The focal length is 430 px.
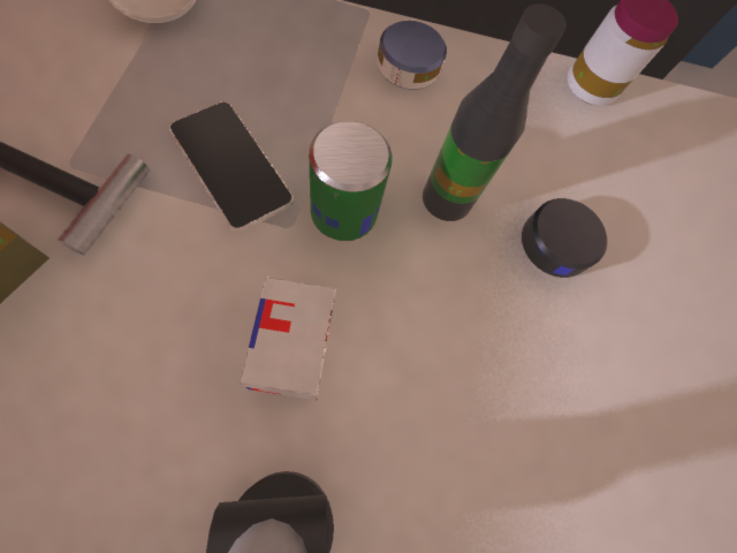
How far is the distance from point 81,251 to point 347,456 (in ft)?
1.050

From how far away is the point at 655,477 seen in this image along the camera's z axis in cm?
42.0

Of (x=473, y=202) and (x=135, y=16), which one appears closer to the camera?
(x=473, y=202)

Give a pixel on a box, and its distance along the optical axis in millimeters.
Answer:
(289, 339), 375 millimeters

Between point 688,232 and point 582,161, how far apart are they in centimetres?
15.1

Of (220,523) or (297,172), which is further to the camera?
(297,172)

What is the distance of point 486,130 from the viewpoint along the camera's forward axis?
35.7 cm

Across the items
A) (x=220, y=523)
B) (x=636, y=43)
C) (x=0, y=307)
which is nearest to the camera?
(x=220, y=523)

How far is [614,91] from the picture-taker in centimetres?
55.1

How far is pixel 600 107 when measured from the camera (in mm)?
580

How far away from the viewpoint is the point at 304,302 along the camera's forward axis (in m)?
0.388

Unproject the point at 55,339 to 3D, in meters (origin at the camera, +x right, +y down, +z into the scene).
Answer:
(-0.291, 0.058, 0.403)

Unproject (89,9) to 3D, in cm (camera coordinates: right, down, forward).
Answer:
(-34.9, -33.3, 54.1)

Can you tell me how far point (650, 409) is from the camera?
443mm

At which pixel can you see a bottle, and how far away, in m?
(491,118), 0.349 m

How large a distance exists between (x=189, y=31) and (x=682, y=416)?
718mm

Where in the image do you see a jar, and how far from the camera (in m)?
(621,48), 0.499 m

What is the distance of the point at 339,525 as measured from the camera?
14.81 inches

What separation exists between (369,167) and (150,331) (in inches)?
10.19

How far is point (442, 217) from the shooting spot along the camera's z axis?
0.487m

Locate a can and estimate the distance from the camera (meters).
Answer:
(348, 179), 0.370 meters
